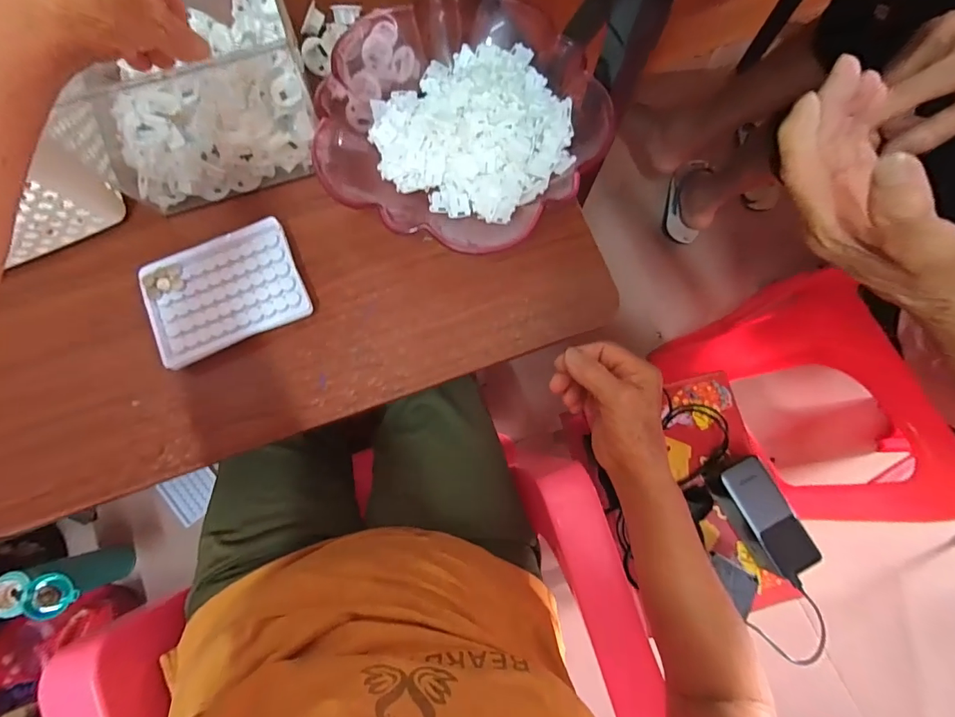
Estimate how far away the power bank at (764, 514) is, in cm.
49.5
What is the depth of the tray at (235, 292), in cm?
39.0
